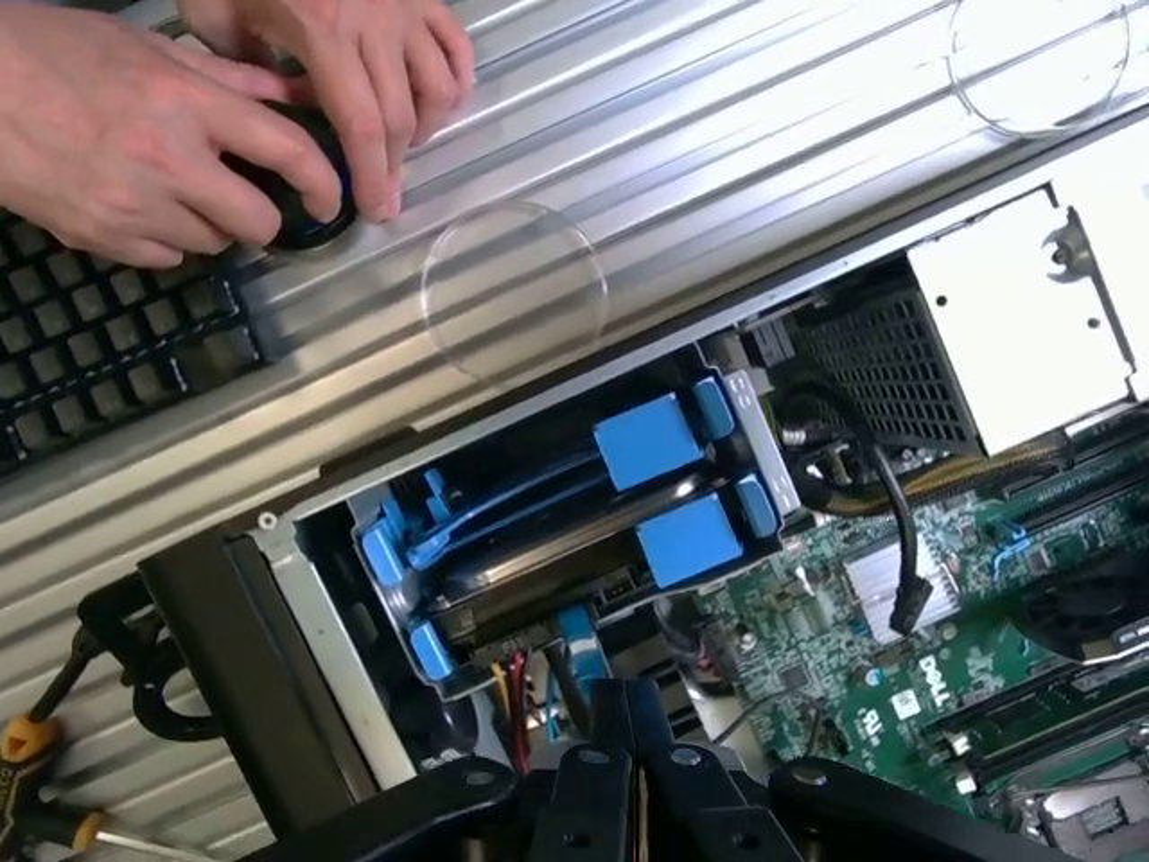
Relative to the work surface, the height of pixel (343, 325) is 0.0 cm.
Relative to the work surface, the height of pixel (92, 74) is 12.5 cm.
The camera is 36.0 cm above the work surface.
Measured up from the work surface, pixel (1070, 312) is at 16.3 cm.
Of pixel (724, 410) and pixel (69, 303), pixel (69, 303) is lower.
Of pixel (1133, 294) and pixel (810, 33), pixel (1133, 294) is higher.
